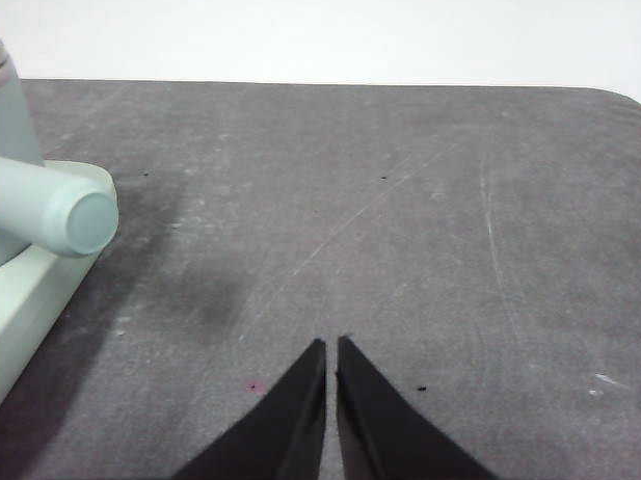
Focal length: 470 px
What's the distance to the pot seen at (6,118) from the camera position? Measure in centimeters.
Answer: 23.2 centimeters
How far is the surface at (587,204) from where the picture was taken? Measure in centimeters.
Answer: 41.0 centimeters
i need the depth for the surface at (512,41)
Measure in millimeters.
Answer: 628 millimeters
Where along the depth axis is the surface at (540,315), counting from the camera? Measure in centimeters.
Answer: 29.5 centimeters
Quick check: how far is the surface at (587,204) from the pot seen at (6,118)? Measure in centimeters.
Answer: 42.7 centimeters
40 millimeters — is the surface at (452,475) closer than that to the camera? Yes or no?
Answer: No
